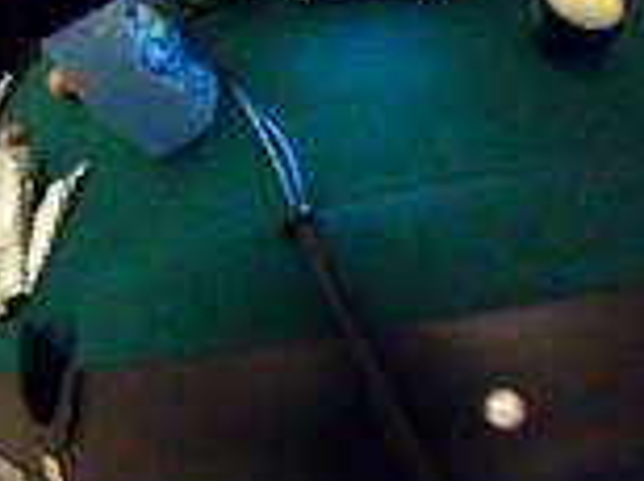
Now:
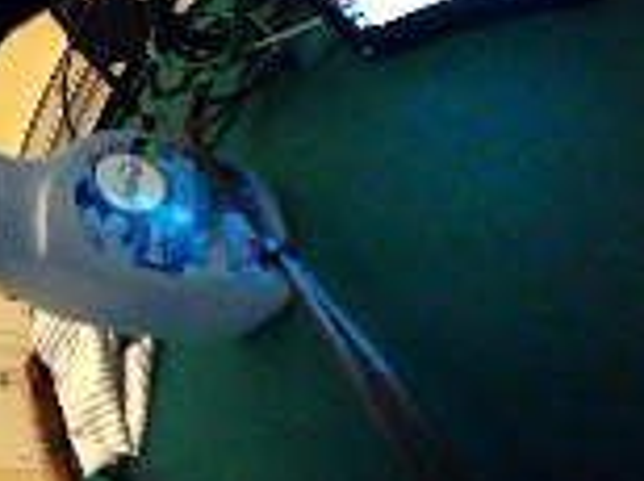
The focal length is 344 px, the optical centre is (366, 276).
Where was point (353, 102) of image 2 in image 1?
[282, 28]
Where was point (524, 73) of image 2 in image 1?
[390, 30]
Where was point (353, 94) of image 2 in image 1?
[284, 24]
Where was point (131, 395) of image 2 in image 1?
[41, 231]
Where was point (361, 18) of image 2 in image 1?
out of view
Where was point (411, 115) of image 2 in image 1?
[315, 41]
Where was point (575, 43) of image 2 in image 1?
[429, 20]
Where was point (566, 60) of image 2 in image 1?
[418, 28]
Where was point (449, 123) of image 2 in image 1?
[335, 48]
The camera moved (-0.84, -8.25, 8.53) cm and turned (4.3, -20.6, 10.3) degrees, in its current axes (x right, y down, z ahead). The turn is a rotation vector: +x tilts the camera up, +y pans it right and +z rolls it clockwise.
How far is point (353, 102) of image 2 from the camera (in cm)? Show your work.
In image 1: (282, 28)
Lens distortion: too large to triangulate
Estimated depth ≈ 17.9 cm
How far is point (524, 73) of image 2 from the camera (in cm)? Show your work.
In image 1: (390, 30)
Lens distortion: too large to triangulate
Estimated depth ≈ 12.4 cm
